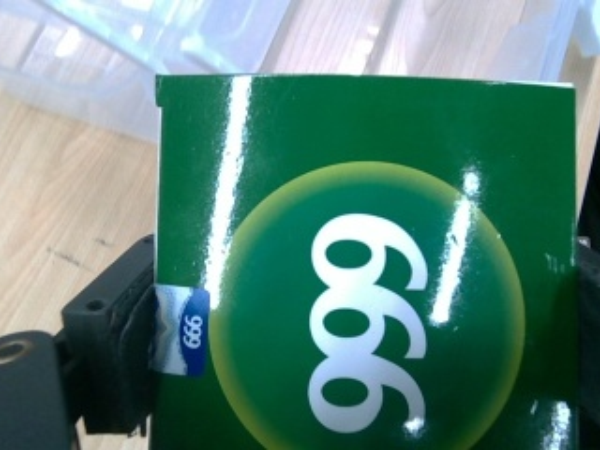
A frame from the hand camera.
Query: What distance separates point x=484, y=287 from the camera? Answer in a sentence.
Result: Relative to the camera, point x=484, y=287 sits at a depth of 7.1cm.
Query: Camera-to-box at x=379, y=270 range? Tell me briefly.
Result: The camera is separated from the box at x=379, y=270 by 7.2cm.
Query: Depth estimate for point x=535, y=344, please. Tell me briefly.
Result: The depth at point x=535, y=344 is 7.0cm.
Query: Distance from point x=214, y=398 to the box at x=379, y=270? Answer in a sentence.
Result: The 3D distance between the box at x=379, y=270 and point x=214, y=398 comes to 3.7cm.
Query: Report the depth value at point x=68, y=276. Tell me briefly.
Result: The distance from the camera to point x=68, y=276 is 28.6cm.
